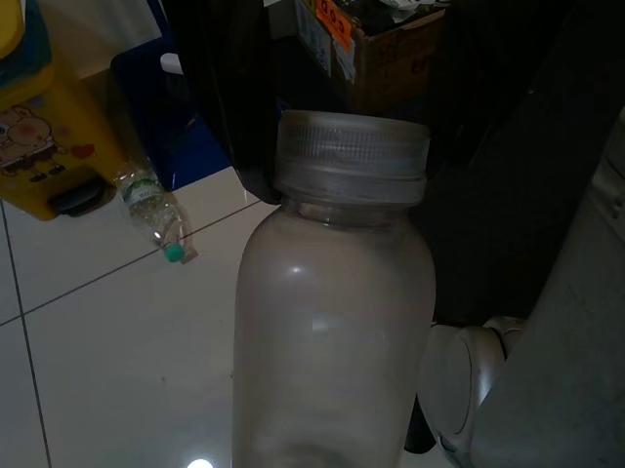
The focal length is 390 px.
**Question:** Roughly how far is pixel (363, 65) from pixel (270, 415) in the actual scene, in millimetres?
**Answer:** 524mm

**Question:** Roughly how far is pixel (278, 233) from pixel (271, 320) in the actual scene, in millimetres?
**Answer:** 23mm

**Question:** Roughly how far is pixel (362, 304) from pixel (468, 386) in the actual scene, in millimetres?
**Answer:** 214mm

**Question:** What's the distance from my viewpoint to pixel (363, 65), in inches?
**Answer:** 21.3in

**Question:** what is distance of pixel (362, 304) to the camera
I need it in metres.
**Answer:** 0.093m

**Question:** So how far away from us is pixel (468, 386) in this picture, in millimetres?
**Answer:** 265mm

